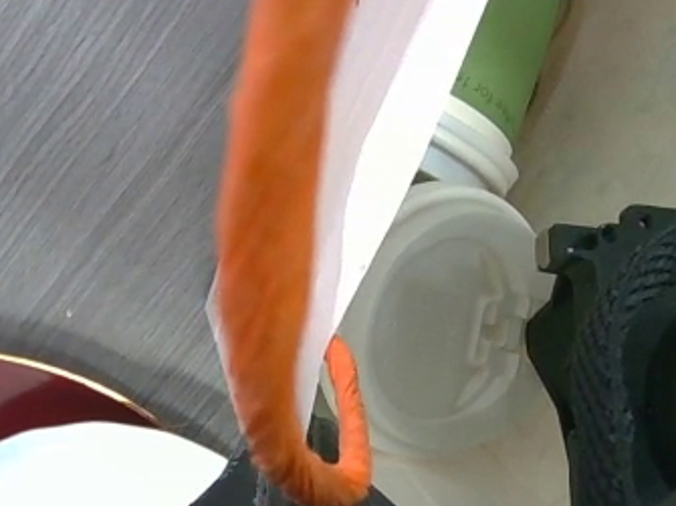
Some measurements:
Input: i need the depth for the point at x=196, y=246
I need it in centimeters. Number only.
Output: 38.2
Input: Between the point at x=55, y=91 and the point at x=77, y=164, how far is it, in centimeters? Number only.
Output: 3.3
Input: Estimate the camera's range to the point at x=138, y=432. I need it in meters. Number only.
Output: 0.346
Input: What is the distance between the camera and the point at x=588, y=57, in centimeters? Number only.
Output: 40.1
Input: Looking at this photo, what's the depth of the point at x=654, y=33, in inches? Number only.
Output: 15.9
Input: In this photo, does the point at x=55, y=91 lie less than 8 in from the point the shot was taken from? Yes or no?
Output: no
